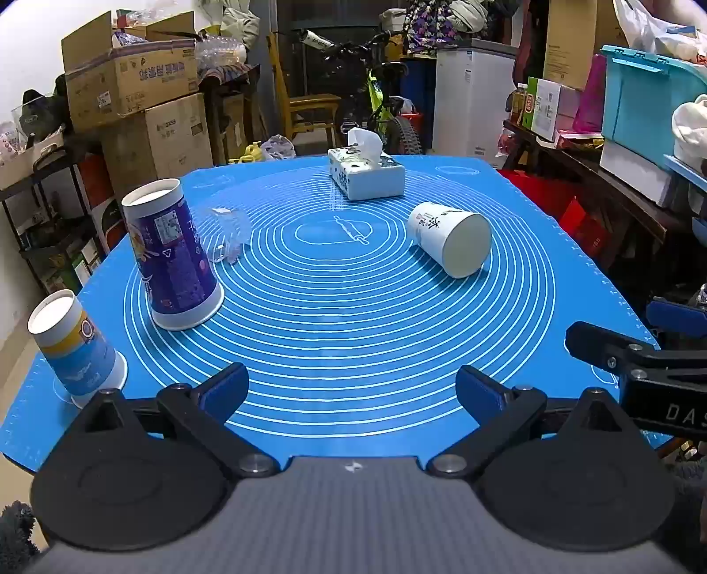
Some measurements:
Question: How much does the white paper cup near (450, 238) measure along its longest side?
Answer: 9.1 cm

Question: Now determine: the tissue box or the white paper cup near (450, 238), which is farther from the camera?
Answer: the tissue box

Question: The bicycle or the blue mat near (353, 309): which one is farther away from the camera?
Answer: the bicycle

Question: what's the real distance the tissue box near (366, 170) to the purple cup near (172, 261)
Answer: 29.9 cm

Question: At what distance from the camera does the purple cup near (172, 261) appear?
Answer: 23.8 cm

